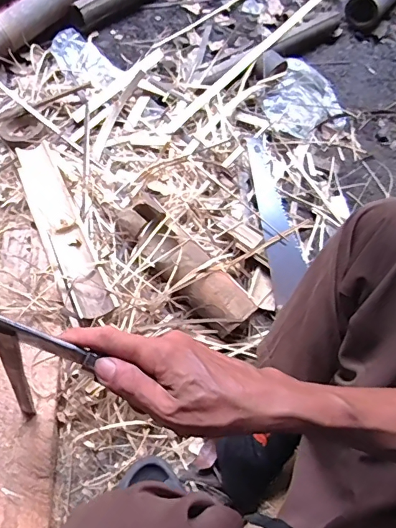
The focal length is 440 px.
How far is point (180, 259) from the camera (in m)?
0.75
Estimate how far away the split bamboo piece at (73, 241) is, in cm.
78.5
